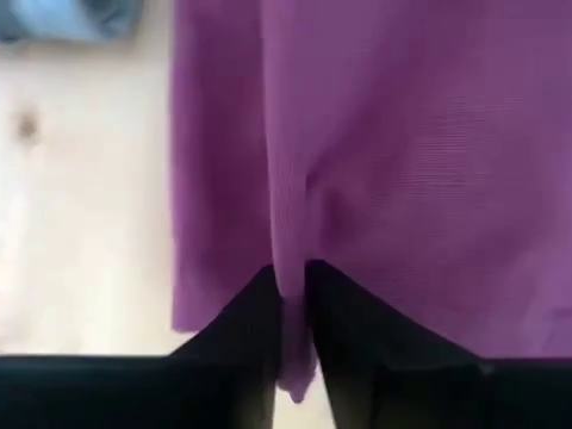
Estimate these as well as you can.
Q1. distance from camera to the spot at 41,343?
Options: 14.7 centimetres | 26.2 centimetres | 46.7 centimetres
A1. 14.7 centimetres

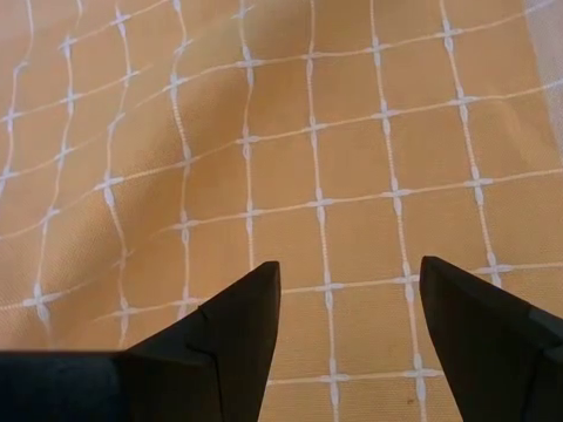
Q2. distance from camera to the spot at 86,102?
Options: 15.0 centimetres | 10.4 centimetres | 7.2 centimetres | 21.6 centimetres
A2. 21.6 centimetres

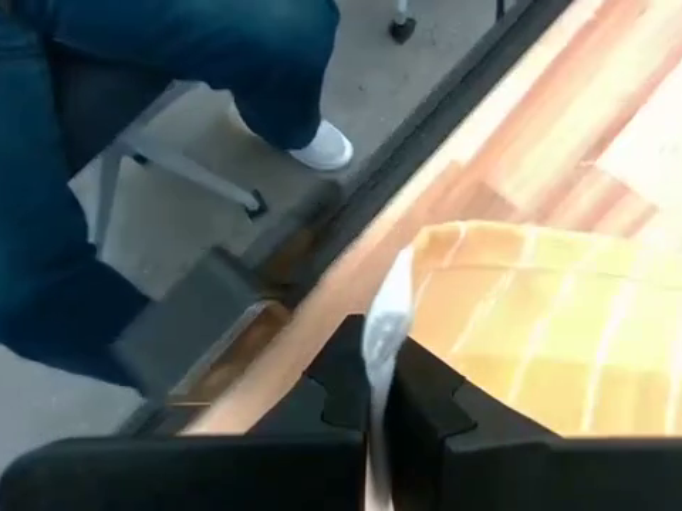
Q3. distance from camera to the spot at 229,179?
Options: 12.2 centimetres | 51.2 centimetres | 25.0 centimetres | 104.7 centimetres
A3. 104.7 centimetres

